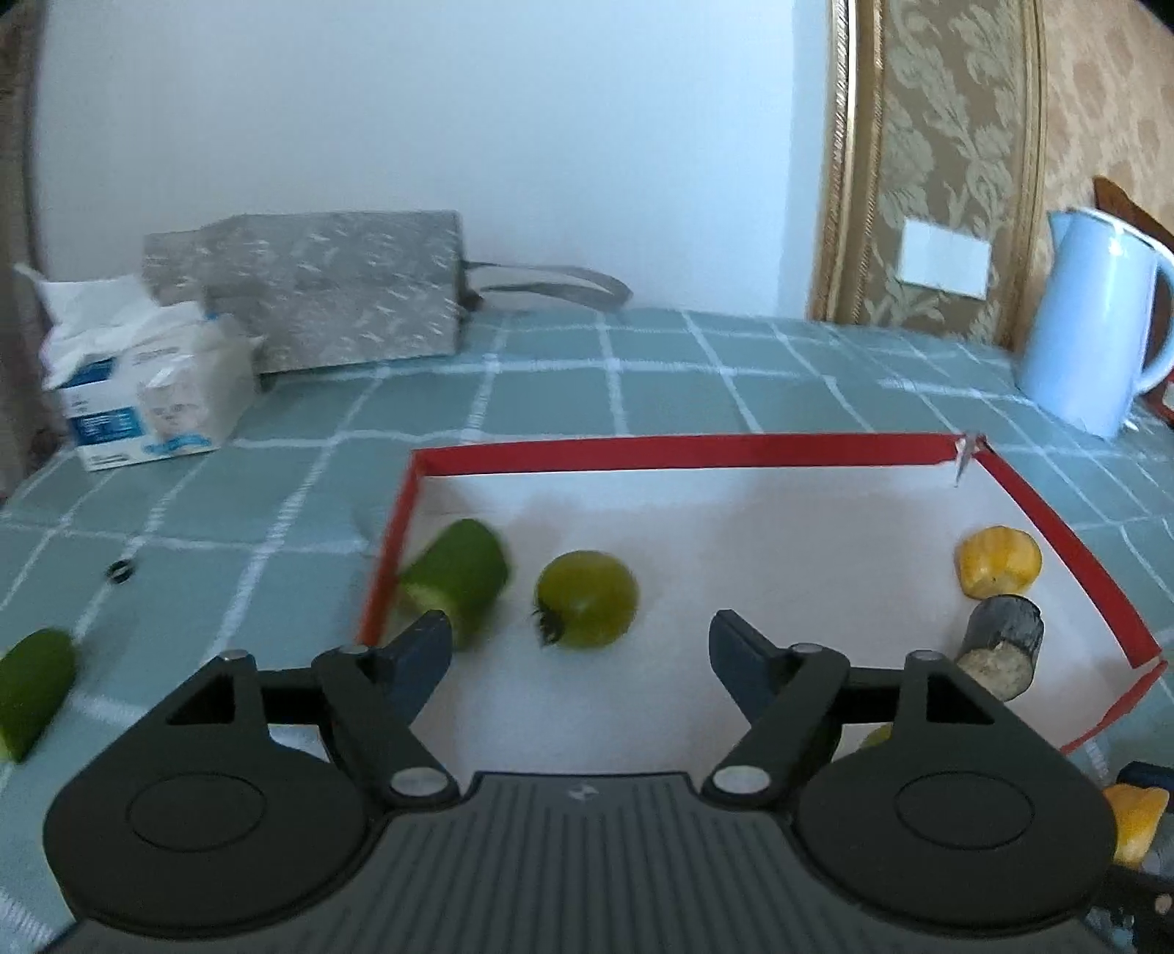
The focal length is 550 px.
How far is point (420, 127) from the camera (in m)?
0.56
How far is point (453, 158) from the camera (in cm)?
58.9
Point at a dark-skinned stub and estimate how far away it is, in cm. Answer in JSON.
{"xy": [1000, 654], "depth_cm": 15.0}
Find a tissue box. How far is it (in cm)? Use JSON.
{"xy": [140, 388], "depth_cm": 26.2}
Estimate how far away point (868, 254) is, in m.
0.59
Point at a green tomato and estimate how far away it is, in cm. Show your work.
Pixel: (587, 608)
Edge pixels: (535, 600), (637, 600)
Apparent size = 637 − 535 = 102 px
Real size ≈ 3.4 cm
Distance from the camera = focal length × real size ÷ apparent size = 550 × 3.4 ÷ 102 = 18.3 cm
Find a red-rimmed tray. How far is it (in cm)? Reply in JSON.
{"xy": [683, 448], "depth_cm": 25.9}
